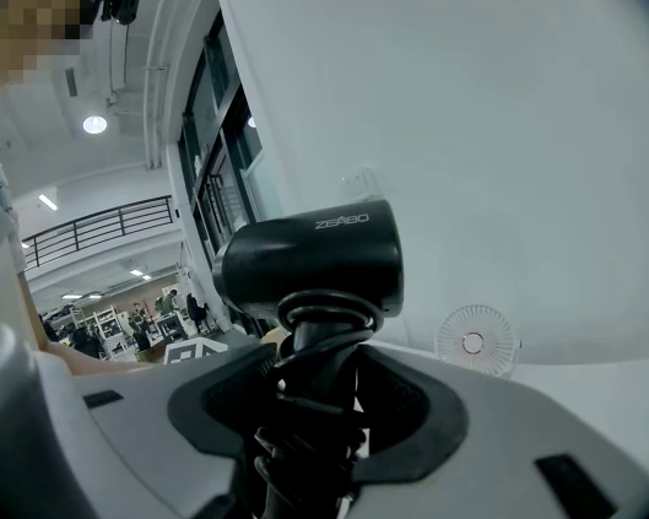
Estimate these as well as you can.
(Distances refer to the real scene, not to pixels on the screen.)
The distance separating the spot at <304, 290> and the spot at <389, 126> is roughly 0.524 m.
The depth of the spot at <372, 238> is 0.094 m.
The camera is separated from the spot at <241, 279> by 0.103 m.
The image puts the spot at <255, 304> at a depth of 0.106 m.
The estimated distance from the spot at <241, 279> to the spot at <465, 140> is 0.510 m.
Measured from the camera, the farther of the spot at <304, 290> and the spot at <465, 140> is the spot at <465, 140>.
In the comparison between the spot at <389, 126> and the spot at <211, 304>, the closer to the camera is the spot at <389, 126>.
